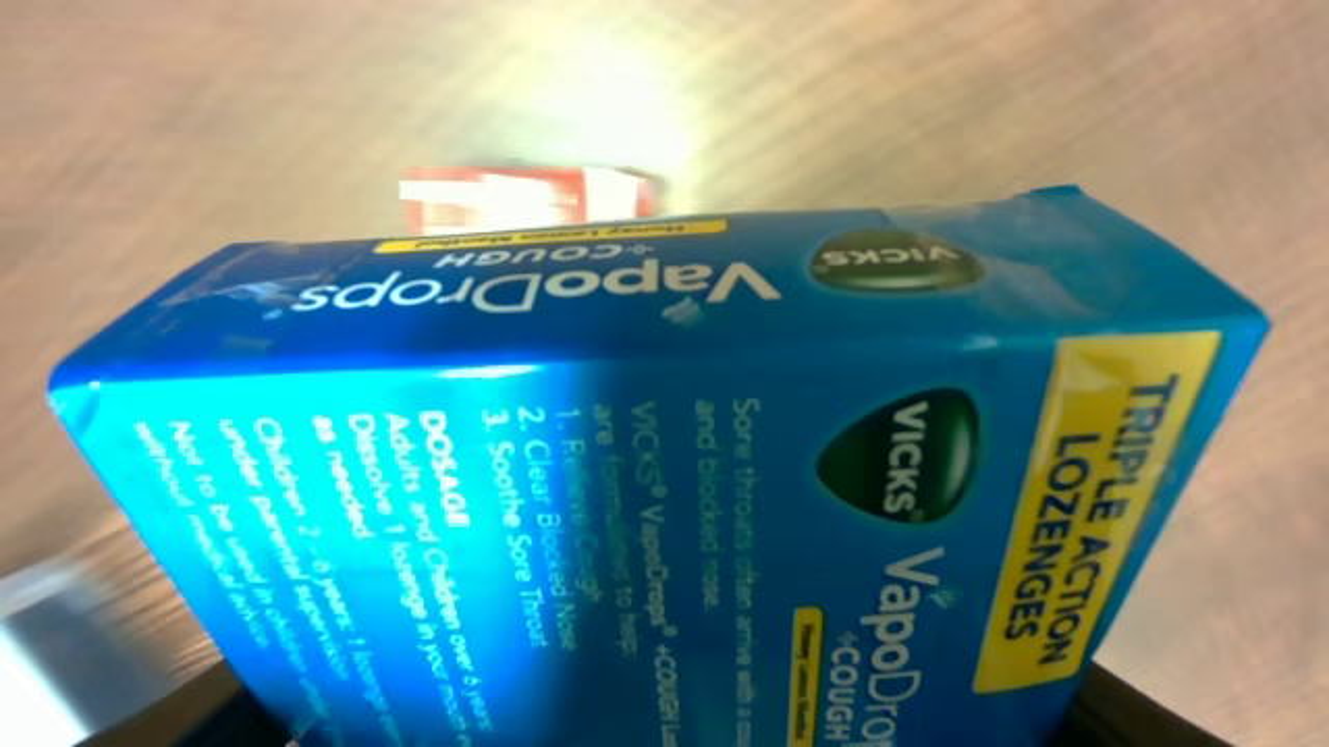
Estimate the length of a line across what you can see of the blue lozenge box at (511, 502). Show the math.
Actual size ≈ 8.3 cm
Opposite edges: (138, 528), (1199, 455)
Size in pixels = √((1199 − 138)² + (528 − 455)²) = 1064 px
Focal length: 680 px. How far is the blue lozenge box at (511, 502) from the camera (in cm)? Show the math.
Depth = focal length × actual size / size in pixels = 680 × 8.3 / 1064 = 5.3 cm
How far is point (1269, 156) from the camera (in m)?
0.22
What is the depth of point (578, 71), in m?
0.23
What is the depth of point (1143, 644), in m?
0.27
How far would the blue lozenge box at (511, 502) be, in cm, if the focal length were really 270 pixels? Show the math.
Depth = focal length × actual size / size in pixels = 270 × 8.3 / 1064 = 2.1 cm
